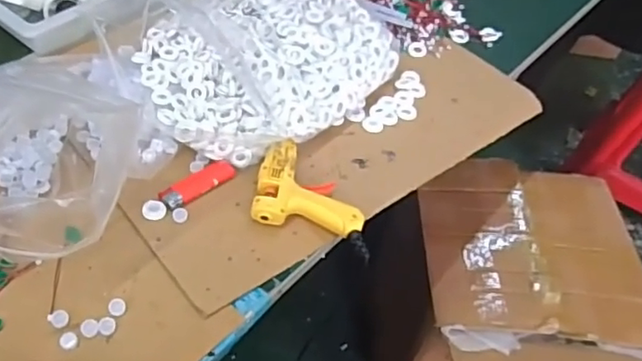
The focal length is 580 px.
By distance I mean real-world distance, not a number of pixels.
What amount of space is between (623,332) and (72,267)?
794 mm

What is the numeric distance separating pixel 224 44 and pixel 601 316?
68.0 cm

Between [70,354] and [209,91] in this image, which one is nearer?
[70,354]

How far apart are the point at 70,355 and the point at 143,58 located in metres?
0.35

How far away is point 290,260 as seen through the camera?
54.2 centimetres

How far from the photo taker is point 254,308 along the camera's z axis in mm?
504

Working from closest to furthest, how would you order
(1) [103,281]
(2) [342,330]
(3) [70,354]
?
(3) [70,354]
(1) [103,281]
(2) [342,330]

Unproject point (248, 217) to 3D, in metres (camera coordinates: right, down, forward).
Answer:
(-0.073, 0.035, 0.558)

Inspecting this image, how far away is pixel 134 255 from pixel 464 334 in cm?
53.0

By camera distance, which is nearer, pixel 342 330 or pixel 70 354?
pixel 70 354

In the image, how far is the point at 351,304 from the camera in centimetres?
135.7

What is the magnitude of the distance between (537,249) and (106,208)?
2.438ft

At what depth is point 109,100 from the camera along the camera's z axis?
427 millimetres

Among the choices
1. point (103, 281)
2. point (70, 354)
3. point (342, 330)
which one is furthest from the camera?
point (342, 330)

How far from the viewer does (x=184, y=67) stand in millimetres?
659

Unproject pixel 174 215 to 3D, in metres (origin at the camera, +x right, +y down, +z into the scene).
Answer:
(-0.143, 0.034, 0.542)

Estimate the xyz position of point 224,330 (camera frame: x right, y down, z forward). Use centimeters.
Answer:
(-8.4, 12.7, 48.6)

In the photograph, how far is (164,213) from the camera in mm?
542

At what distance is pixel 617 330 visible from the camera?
926 millimetres

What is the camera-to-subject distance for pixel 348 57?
0.67m

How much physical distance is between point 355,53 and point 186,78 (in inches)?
7.72

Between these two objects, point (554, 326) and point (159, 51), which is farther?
point (554, 326)

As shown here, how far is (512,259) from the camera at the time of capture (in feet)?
3.18
